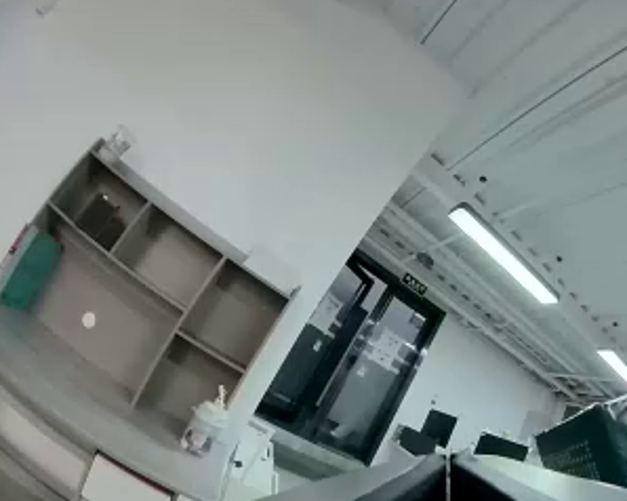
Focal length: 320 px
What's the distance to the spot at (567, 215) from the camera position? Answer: The depth is 185.3 cm.
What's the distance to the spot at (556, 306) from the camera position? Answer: The depth is 236.9 cm.
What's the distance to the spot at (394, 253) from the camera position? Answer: The depth is 383.1 cm.
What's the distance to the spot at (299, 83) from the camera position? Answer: The depth is 145.2 cm.
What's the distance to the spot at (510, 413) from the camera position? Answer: The depth is 364.6 cm.
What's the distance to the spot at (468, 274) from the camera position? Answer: The depth is 302.0 cm.
